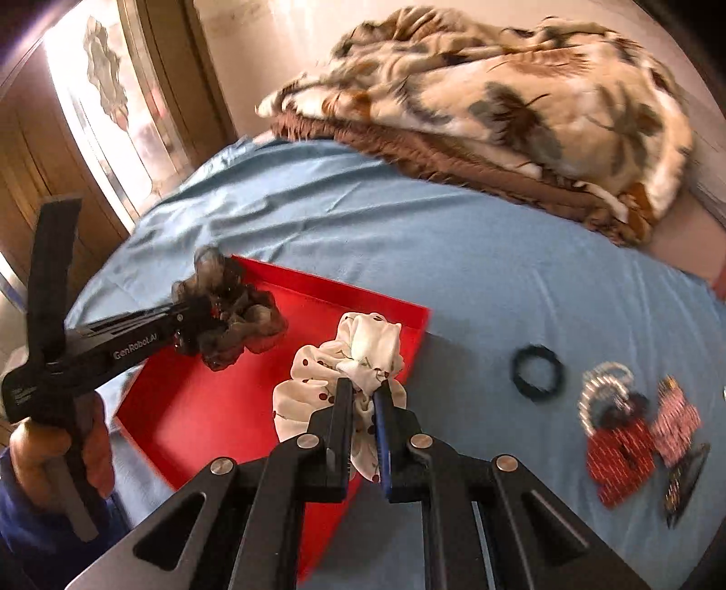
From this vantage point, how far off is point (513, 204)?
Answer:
365mm
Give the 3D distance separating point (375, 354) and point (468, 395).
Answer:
132mm
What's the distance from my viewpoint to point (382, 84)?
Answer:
353mm
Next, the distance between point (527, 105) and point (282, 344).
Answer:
435mm
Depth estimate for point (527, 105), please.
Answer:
245mm
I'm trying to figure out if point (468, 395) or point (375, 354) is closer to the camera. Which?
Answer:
Point (375, 354)
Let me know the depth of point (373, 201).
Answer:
389mm
